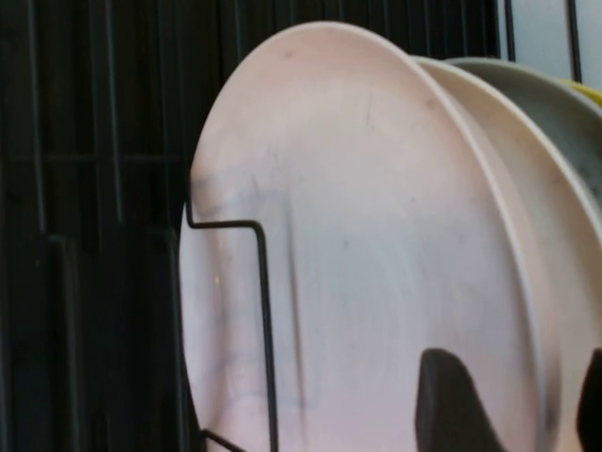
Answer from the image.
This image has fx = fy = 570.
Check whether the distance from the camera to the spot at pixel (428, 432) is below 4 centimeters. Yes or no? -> No
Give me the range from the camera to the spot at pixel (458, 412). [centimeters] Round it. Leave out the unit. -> 9
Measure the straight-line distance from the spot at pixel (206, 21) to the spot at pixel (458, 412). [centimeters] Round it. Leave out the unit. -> 24
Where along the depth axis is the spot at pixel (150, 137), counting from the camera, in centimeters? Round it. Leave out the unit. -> 26
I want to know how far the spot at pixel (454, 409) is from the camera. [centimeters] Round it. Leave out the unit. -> 9
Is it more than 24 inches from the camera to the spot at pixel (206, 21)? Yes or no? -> No
